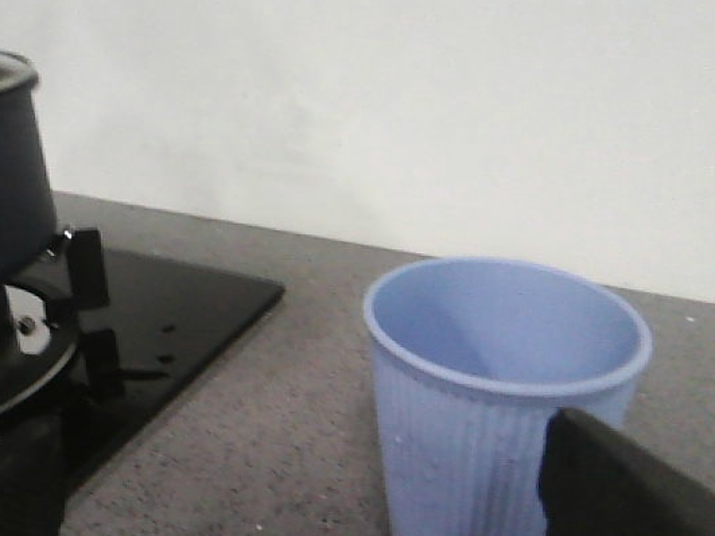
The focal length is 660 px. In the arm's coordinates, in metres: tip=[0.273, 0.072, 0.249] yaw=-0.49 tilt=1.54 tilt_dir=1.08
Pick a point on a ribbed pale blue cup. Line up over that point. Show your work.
Ribbed pale blue cup: pixel (486, 345)
Going straight down, the gripper lands: below the picture
Offset right in the picture ≈ 0.062 m
Offset up in the picture ≈ 0.110 m
Picture right, in the arm's axes = (cos(yaw), sin(yaw)) = (cos(-0.49), sin(-0.49)) = (0.882, -0.471)
Picture up, in the arm's axes = (-sin(yaw), cos(yaw)) = (0.471, 0.882)
Move = offset right × picture right + offset up × picture up = 0.062 × (0.882, -0.471) + 0.110 × (0.471, 0.882) = (0.106, 0.068) m
Target = tip + move = (0.273, 0.072) + (0.106, 0.068) = (0.379, 0.140) m
Distance to move = √(0.106² + 0.068²) = 0.126 m
Already lined up (within 0.02 m)? 0.126 ≥ 0.02, so no
